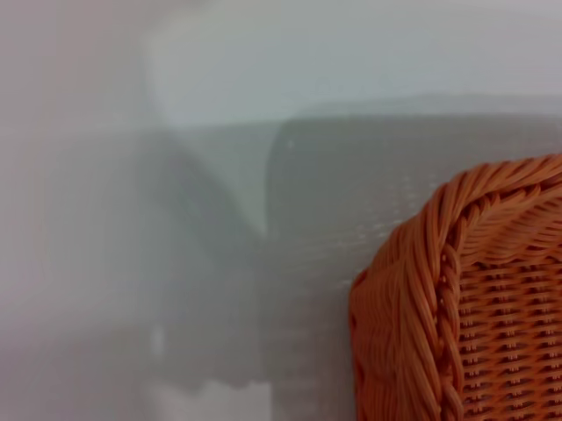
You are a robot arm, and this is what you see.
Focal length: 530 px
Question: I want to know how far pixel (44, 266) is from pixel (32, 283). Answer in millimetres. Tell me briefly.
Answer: As the crow flies, pixel (44, 266) to pixel (32, 283) is 9 millimetres.

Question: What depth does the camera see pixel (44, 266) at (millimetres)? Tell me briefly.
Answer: Pixel (44, 266) sits 233 millimetres from the camera.

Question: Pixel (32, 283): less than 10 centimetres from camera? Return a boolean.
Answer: False

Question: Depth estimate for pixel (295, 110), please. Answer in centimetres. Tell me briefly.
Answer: The camera sees pixel (295, 110) at a depth of 26.8 centimetres.

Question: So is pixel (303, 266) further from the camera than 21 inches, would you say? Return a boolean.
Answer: False

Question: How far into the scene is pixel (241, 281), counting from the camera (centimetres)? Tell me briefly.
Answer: The depth of pixel (241, 281) is 25.4 centimetres.

